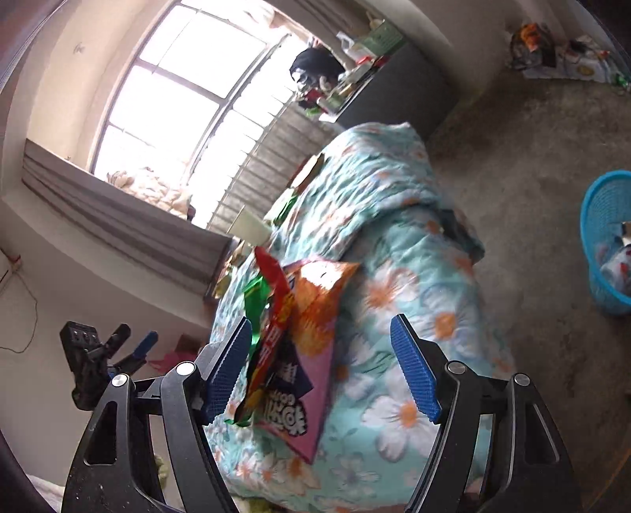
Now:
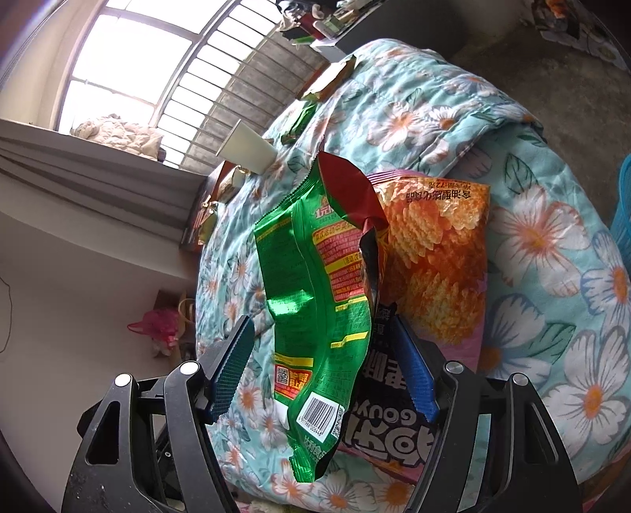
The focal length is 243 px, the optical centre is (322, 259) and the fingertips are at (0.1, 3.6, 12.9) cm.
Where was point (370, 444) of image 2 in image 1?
[276, 419]
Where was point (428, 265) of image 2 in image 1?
[306, 313]
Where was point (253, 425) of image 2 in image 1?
[233, 427]
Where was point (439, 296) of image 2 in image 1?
[306, 330]
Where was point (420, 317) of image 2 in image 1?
[299, 341]
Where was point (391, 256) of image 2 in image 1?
[295, 309]
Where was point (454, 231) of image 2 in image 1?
[320, 294]
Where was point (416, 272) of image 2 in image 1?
[301, 317]
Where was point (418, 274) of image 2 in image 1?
[302, 318]
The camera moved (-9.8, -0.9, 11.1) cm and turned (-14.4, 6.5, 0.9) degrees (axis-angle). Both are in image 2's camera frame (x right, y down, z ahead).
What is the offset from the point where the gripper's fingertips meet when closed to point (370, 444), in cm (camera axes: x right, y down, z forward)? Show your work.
In image 1: (276, 419)
Lens distortion: too large to triangulate
Estimated depth: about 11.4 cm
Right of the camera: about 2.9 cm
Down from the camera: about 11.3 cm
From the fingertips = (right, down, depth) - fingertips = (2.9, 11.3, 11.4) - (0.1, 3.6, 12.9) = (2.8, 7.7, -1.5) cm
If I closed now, would that point be between the fingertips? no
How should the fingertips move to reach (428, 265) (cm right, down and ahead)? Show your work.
In image 1: (306, 313)
Lens distortion: small
Corrected for the turn = (306, 313) rotated by (14.4, -6.5, -0.9) degrees = (279, 252)
Shift in x = 279 - 428 = -149 px
Pixels from centre = 279 - 322 = -43 px
Depth = (focal length * move right - pixels from centre * move ahead) / shift = (243 * (-9.8) - (-43) * 11.1) / (-149) = (-2381.4 - (-477.3)) / (-149) = -1904.1 / (-149) = 12.8 cm
Right of the camera: about 6.0 cm
Down from the camera: about 0.3 cm
From the fingertips = (right, down, depth) - fingertips = (6.0, 0.3, 12.8) - (0.1, 3.6, 12.9) = (5.9, -3.3, -0.1) cm
If I closed now, would that point be between the fingertips? no
